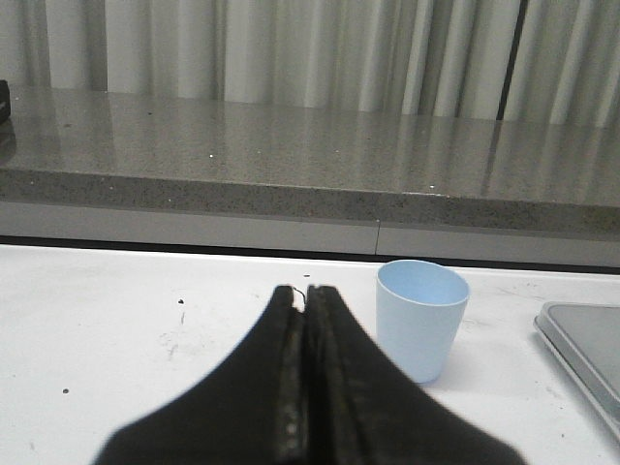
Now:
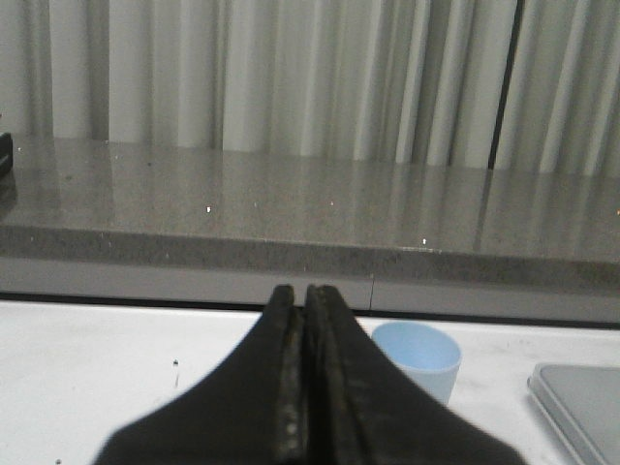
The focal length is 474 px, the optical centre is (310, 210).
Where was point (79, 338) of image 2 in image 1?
[84, 279]
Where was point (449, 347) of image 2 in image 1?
[457, 283]
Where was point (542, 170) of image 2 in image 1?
[553, 122]
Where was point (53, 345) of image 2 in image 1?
[58, 285]
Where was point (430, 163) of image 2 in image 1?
[438, 114]
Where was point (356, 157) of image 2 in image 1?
[362, 108]
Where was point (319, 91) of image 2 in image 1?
[323, 39]
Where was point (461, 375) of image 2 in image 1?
[468, 314]
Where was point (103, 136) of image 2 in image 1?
[102, 87]
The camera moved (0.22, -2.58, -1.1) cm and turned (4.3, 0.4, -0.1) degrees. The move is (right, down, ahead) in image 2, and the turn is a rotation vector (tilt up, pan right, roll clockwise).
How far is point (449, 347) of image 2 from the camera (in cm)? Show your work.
Match in image 1: (457, 283)
Lens distortion: small
Corrected for the turn = (457, 283) rotated by (-4.3, -0.4, 0.1) degrees = (455, 320)
Parallax in y = 320 − 347 = -27 px
Pixels from centre = 320 − 210 = 110 px
Depth = (focal length × move down − pixels from centre × move ahead) ÷ parallax = (474 × (-2.58) − 110 × (-1.1)) ÷ (-27) = (-1222.92 − (-121)) ÷ (-27) = -1101.92 ÷ (-27) = 40.8 cm
